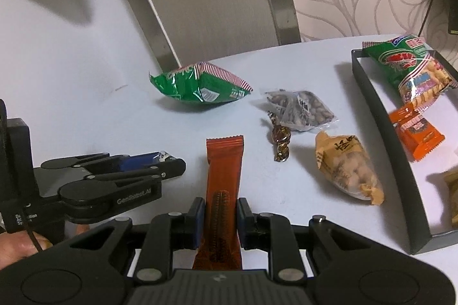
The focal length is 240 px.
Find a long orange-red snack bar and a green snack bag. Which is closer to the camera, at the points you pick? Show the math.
Long orange-red snack bar: at (220, 248), depth ~ 12.0 cm
Green snack bag: at (202, 82), depth ~ 31.1 cm
Depths: 12.0 < 31.1
Closer: long orange-red snack bar
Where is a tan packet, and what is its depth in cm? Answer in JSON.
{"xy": [343, 161], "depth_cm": 19.0}
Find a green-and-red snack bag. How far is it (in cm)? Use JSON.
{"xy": [420, 78], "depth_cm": 22.4}
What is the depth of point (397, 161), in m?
0.189
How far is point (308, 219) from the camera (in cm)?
20.6
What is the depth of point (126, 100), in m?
0.518
